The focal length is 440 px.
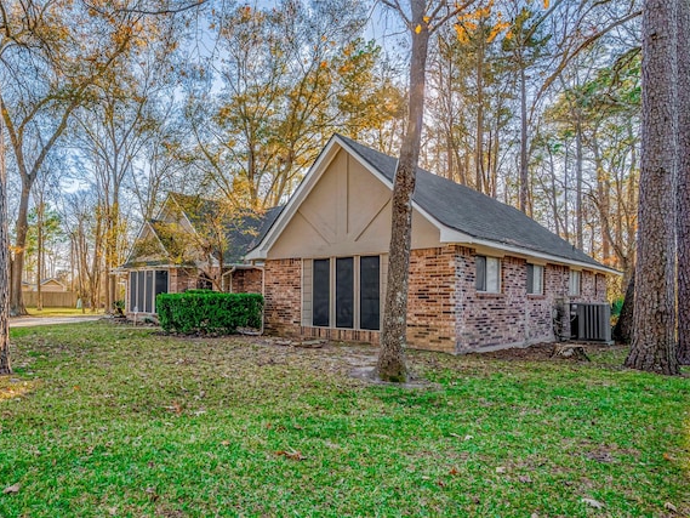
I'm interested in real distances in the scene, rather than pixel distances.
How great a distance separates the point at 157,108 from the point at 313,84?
9.18 m

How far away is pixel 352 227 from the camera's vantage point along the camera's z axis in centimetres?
1080

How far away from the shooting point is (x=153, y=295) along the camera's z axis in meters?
18.1

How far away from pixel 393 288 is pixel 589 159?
2126 centimetres

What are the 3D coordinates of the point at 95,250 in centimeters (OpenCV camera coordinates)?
(-1771, -60, 3120)

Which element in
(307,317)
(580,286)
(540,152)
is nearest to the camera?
(307,317)

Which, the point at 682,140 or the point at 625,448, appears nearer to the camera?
the point at 625,448

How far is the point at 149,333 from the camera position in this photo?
1280 cm

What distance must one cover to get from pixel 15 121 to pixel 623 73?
2433 centimetres

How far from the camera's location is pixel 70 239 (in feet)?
116

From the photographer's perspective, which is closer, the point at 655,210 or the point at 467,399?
the point at 467,399

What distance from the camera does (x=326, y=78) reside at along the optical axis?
66.9ft

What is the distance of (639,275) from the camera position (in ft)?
23.7

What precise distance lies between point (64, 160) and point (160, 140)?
17.4 ft

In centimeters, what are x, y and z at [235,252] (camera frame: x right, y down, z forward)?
(-414, -23, 1673)

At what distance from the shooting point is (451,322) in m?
8.95

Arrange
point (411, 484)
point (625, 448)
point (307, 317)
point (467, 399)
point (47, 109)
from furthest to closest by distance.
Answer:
point (47, 109) > point (307, 317) > point (467, 399) > point (625, 448) > point (411, 484)

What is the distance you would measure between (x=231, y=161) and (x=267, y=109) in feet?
10.1

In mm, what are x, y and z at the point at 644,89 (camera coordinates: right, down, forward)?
(4880, -2767, 7267)

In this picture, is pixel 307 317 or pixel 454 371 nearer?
pixel 454 371

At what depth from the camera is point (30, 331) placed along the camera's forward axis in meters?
12.8

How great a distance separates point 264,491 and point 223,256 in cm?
1358

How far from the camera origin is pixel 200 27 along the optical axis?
648cm
